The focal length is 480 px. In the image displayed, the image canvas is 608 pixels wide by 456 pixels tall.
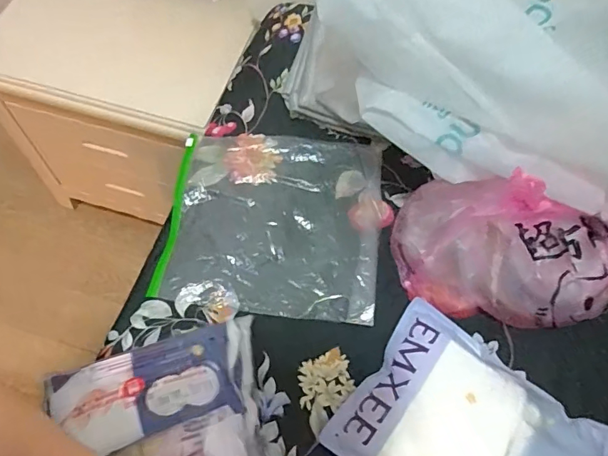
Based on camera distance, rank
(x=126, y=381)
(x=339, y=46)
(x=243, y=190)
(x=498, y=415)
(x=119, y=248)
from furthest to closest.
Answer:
(x=119, y=248) → (x=243, y=190) → (x=339, y=46) → (x=498, y=415) → (x=126, y=381)

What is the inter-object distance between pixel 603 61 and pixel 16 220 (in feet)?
4.217

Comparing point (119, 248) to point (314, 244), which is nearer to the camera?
point (314, 244)

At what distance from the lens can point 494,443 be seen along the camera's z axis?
0.504m

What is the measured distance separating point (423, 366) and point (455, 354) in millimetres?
39

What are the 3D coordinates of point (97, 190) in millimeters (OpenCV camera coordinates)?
(-484, -88, 1098)

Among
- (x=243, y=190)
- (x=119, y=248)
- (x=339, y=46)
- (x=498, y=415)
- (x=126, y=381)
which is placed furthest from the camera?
(x=119, y=248)

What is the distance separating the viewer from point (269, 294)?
60.3 cm

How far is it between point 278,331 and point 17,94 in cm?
65.3

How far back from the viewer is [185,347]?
1.654 feet

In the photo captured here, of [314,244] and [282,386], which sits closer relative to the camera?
[282,386]

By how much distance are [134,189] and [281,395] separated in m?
0.673

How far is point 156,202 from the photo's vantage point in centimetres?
108.4

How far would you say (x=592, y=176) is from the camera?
49.2cm

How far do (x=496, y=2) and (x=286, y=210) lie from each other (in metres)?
0.342

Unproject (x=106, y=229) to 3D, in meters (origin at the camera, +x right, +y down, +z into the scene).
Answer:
(-0.526, 0.005, 1.245)

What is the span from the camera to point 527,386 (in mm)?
568

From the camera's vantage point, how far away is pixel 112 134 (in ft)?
2.919

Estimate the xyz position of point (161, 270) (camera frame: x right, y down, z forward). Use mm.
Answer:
(-182, 54, 600)

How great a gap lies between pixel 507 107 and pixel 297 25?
439 millimetres

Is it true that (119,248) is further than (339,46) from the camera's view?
Yes

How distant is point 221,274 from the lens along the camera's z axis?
60.4cm

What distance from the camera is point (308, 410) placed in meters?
0.549
